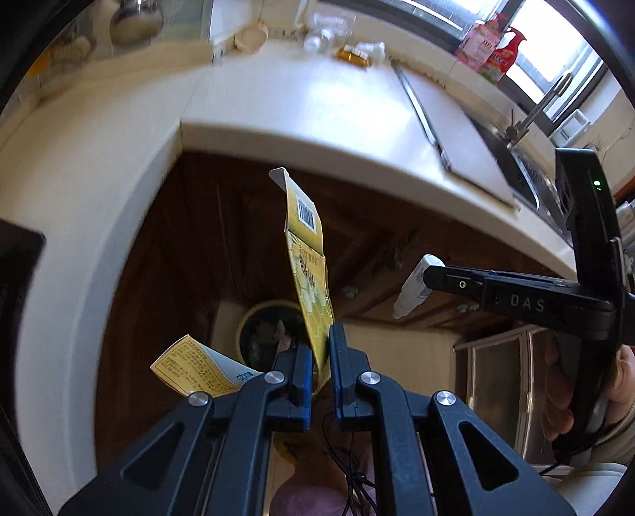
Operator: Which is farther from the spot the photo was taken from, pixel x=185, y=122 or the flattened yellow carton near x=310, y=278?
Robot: Pixel x=185, y=122
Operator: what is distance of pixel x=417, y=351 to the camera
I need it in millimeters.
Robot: About 933mm
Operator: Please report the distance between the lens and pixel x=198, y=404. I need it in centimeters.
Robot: About 6.2cm
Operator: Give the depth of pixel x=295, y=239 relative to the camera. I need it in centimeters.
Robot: About 11.7cm
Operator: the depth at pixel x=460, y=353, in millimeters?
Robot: About 952mm
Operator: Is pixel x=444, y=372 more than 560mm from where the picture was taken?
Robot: Yes
